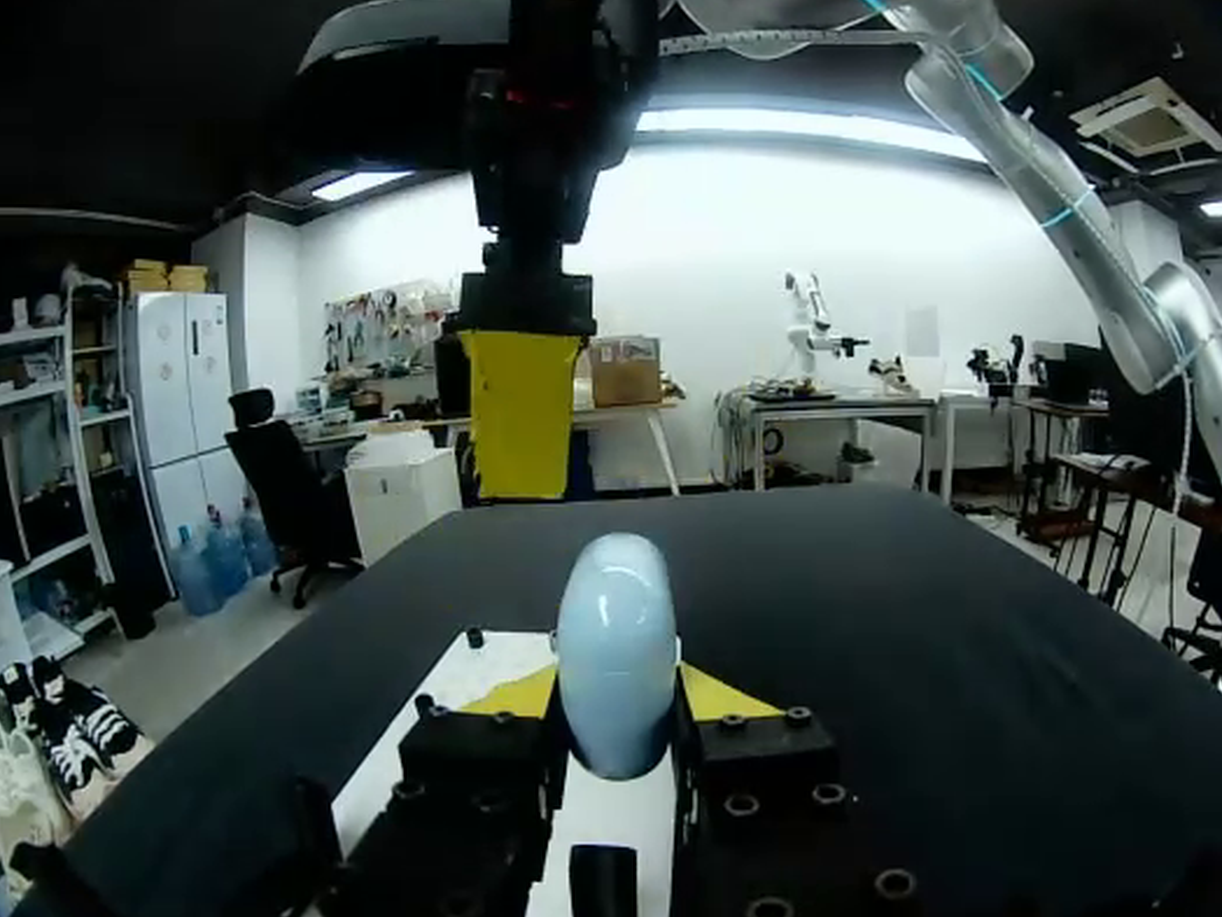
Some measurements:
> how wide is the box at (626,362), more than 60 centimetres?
No
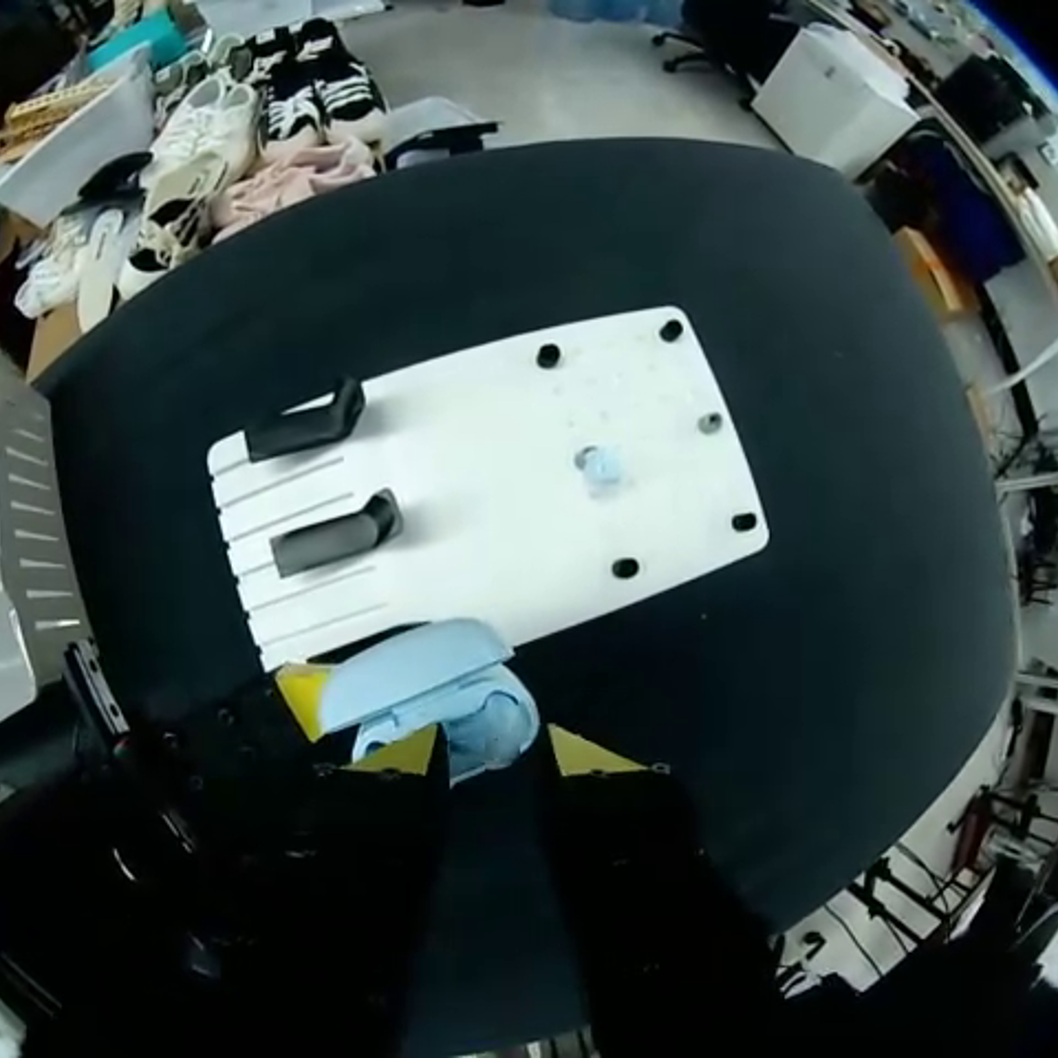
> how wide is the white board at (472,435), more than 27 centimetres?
No
